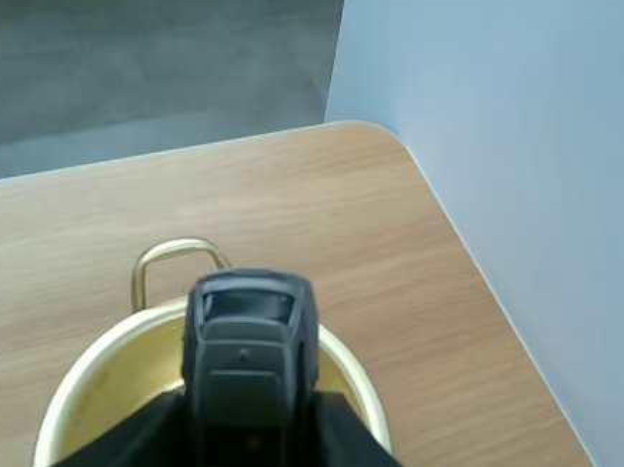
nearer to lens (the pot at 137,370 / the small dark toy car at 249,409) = The small dark toy car
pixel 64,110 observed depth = 1.33 meters
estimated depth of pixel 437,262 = 0.41 meters
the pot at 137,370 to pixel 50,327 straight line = 0.10 meters
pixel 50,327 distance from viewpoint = 0.34 meters
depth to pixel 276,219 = 0.41 meters
